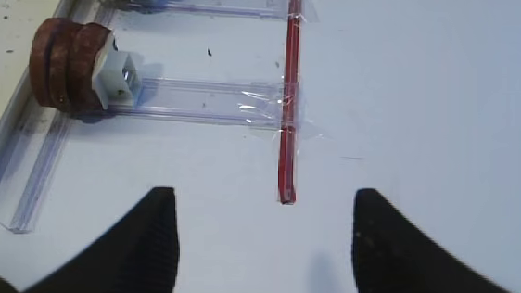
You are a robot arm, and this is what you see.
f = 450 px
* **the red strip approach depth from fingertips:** 16.3 cm
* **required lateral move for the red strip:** right
